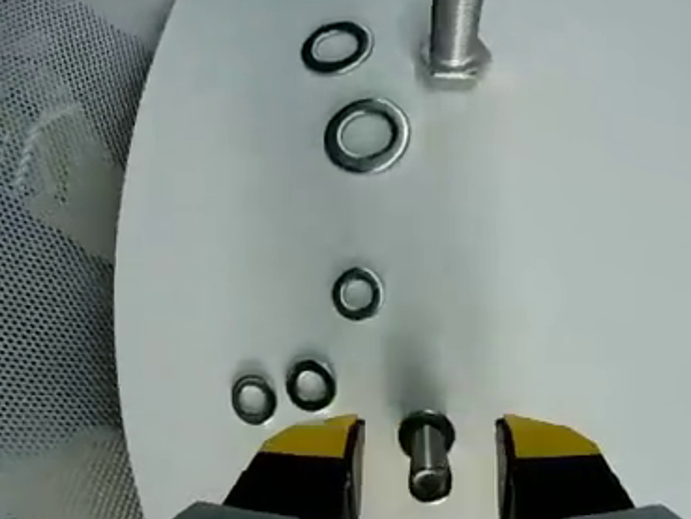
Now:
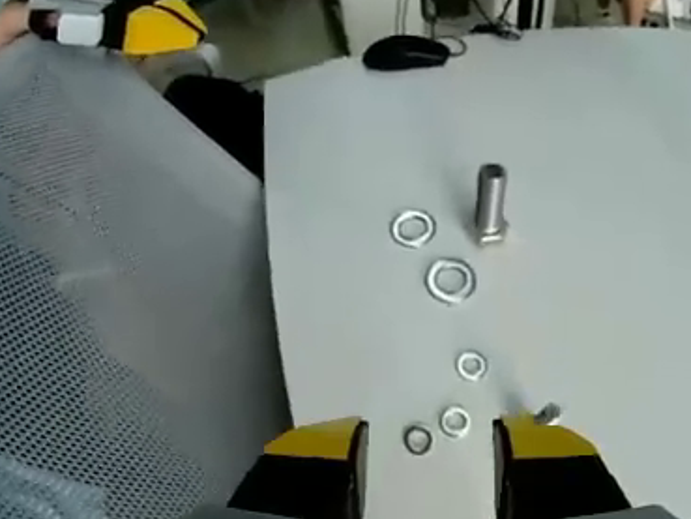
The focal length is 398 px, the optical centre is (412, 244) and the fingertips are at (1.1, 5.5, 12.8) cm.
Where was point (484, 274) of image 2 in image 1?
[424, 132]
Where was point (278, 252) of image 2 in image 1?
[159, 77]
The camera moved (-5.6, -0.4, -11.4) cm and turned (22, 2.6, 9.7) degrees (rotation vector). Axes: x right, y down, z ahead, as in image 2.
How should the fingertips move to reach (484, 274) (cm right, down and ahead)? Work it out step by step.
In image 1: (424, 132)
Lens distortion: small
Corrected for the turn = (424, 132) rotated by (-22, -2.6, -9.7) degrees = (400, 288)
Parallax in x = 400 − 484 = -84 px
Pixels from centre = 400 − 412 = -12 px
Depth = (focal length × move right − pixels from centre × move ahead) ÷ parallax = (398 × (-5.6) − (-12) × (-11.4)) ÷ (-84) = (-2228.8 − 136.8) ÷ (-84) = -2365.6 ÷ (-84) = 28.2 cm
Right of the camera = (x − centre x) × depth ÷ focal length = (484 − 412) × 28.2 ÷ 398 = 5.1 cm
Down from the camera = (y − centre y) × depth ÷ focal length = (274 − 244) × 28.2 ÷ 398 = 2.1 cm
From the fingertips = (right, down, depth) − fingertips = (5.1, 2.1, 28.2) − (1.1, 5.5, 12.8) = (4.0, -3.4, 15.4) cm
Is that point where the fingertips would close? no
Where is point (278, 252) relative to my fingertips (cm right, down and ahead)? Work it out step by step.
In image 1: (159, 77)
Lens distortion: too large to triangulate
Depth by eye ≈ 31.4 cm
Right of the camera ≈ -11.0 cm
Down from the camera ≈ 0.6 cm
From the fingertips = (right, down, depth) − fingertips = (-11.0, 0.6, 31.4) − (1.1, 5.5, 12.8) = (-12.1, -4.9, 18.6) cm
Is that point where the fingertips would close? no
